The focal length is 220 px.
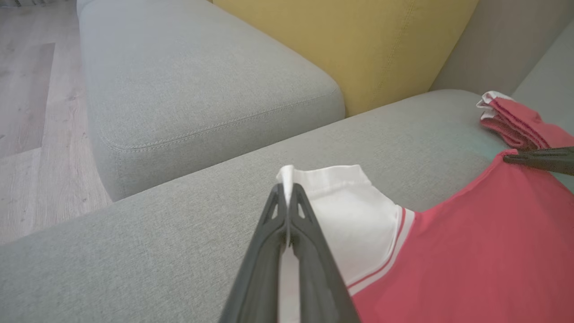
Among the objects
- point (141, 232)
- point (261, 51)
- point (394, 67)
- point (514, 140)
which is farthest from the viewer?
point (261, 51)

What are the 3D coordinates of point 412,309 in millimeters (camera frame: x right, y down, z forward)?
(101, 112, 172)

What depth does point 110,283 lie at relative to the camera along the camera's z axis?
17.9 cm

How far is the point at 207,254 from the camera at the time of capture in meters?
0.200

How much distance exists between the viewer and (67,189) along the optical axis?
26.27 inches

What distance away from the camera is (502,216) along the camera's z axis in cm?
24.5

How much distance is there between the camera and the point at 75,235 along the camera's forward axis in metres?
0.210

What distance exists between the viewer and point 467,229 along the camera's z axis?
22.9 cm

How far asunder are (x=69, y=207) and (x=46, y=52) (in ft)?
4.684

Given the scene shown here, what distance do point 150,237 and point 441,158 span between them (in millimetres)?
385

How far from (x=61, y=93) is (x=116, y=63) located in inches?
35.19

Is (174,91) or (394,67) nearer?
(174,91)

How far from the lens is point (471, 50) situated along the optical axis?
23.08 inches

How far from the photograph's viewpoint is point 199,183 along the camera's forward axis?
0.889ft

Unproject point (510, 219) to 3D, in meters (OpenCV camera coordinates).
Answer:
(0.261, 0.057, 0.243)

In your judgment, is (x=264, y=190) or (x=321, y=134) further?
(x=321, y=134)

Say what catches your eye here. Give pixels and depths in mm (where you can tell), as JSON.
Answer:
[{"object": "yellow cushion", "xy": [359, 44], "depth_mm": 535}, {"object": "wooden floor", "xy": [27, 112]}]

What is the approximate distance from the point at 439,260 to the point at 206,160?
367 mm
